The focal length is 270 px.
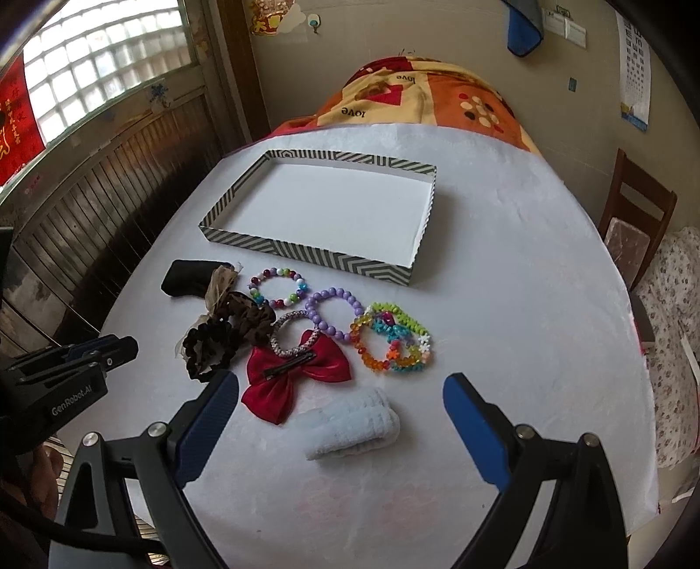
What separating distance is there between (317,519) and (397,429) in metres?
0.113

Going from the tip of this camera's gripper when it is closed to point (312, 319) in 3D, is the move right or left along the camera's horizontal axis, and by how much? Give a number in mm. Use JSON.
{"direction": "left", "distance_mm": 28}

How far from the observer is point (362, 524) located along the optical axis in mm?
173

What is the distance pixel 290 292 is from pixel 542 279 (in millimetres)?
352

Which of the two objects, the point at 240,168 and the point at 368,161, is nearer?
the point at 368,161

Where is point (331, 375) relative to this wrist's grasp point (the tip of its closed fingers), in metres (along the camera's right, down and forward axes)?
(-0.007, 0.037, 0.121)

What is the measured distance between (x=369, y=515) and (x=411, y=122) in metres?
0.636

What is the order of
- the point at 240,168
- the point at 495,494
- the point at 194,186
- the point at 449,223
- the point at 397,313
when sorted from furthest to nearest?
the point at 194,186 > the point at 240,168 > the point at 449,223 > the point at 397,313 > the point at 495,494

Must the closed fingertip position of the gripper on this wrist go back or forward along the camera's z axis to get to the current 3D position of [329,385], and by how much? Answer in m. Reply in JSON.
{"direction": "forward", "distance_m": 0.125}

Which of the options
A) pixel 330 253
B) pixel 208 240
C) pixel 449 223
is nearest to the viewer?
pixel 330 253

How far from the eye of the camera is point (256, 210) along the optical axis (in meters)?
0.425

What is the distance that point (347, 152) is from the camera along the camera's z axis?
1.546 feet

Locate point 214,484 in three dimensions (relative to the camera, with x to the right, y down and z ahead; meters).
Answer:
(-0.123, 0.184, 0.199)

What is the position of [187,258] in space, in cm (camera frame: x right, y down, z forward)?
(-24.5, -6.7, 38.5)

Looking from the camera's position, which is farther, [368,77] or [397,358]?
[368,77]

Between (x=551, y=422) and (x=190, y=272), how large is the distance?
482 mm

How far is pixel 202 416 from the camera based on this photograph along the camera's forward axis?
0.259ft

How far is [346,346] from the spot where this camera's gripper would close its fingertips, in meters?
0.148

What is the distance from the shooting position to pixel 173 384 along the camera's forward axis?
265 millimetres

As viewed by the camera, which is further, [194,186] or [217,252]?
[194,186]

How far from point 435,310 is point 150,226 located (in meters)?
0.631

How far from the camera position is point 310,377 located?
260 millimetres

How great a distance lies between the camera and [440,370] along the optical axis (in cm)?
25.2

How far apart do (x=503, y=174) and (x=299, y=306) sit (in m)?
0.461

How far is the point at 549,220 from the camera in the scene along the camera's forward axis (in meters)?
0.363

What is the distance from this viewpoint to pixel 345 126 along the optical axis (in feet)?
1.605

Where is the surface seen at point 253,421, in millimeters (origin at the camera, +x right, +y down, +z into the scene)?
(-83, 121, 237)
